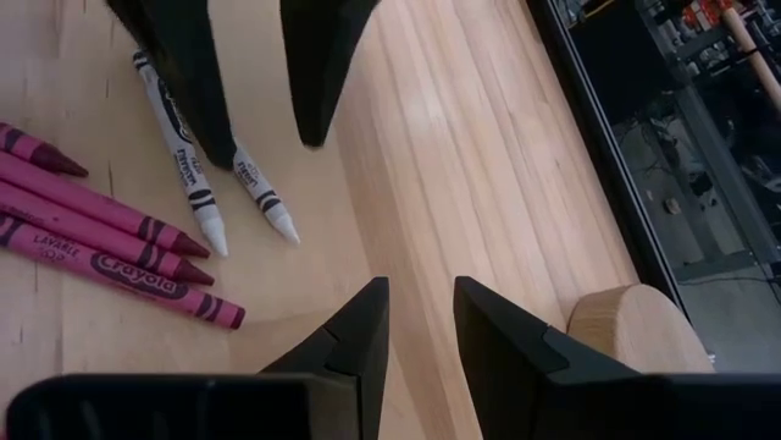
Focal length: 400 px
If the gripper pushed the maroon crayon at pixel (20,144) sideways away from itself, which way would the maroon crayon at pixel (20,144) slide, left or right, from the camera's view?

left

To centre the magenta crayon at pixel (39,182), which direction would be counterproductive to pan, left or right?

right

